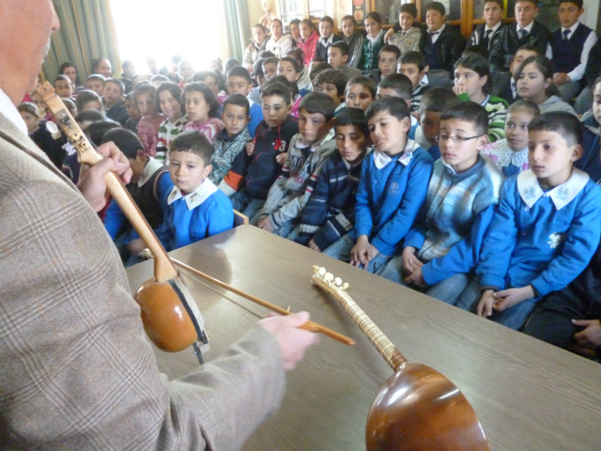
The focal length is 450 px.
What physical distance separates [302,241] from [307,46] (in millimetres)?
5429

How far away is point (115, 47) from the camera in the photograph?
25.3 ft

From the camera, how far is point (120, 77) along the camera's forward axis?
669 cm

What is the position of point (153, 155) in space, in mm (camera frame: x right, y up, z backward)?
(-1308, 623, -4000)

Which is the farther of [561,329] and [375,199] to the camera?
[375,199]

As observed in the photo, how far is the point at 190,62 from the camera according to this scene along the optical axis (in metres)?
6.05

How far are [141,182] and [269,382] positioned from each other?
191cm

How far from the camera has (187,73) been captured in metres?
5.98

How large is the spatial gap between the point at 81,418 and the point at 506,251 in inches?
65.4

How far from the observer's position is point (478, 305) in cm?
171

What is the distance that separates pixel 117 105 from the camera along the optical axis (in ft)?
15.5

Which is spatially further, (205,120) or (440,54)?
(440,54)

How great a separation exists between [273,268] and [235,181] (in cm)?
187

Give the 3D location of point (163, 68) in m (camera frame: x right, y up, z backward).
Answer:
(-2.28, 2.62, -7.49)

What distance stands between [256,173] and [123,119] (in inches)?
89.8

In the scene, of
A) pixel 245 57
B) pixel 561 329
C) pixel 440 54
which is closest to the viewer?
pixel 561 329

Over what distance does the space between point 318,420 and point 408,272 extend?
4.25 ft

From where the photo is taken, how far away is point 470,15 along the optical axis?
5461mm

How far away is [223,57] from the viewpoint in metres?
8.84

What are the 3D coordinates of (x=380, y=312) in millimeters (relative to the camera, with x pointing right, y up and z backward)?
(194, -210, -1085)

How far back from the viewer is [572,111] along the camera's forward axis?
101 inches

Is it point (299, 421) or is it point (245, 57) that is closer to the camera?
point (299, 421)

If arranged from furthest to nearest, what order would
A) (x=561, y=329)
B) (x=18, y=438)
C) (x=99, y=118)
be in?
(x=99, y=118) → (x=561, y=329) → (x=18, y=438)
